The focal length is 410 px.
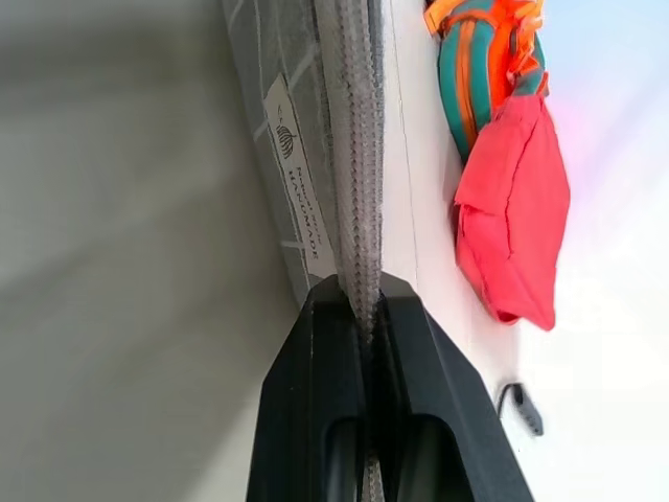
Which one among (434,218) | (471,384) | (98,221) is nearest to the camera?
(471,384)

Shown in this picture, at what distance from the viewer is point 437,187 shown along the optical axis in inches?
14.81

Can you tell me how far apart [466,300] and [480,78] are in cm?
23.6

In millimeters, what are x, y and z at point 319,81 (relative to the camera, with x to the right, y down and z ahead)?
(-2, -31, 74)

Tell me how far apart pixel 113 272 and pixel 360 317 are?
0.076 meters

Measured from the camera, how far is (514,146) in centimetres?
36.9

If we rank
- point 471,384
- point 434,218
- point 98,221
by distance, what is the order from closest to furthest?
point 471,384
point 98,221
point 434,218

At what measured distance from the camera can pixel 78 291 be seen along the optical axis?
0.103 m

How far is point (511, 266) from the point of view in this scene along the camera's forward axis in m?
0.386

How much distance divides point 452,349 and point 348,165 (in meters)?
0.034

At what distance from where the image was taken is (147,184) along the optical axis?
0.124 metres

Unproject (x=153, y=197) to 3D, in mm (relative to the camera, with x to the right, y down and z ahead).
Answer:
(-53, -17, 125)

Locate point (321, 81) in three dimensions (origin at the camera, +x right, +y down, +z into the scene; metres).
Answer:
(-0.001, -0.030, 0.072)

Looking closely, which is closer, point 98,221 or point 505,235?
point 98,221

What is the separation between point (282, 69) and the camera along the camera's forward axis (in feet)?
0.323

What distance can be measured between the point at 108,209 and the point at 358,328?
3.25 inches

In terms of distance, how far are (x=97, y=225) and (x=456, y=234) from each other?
346 millimetres

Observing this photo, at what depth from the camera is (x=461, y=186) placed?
0.368 metres

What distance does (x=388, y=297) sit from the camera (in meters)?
0.071

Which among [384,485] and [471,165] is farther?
[471,165]

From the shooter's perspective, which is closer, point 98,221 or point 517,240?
point 98,221

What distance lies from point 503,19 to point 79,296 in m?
0.536

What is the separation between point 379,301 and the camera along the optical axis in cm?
7.3
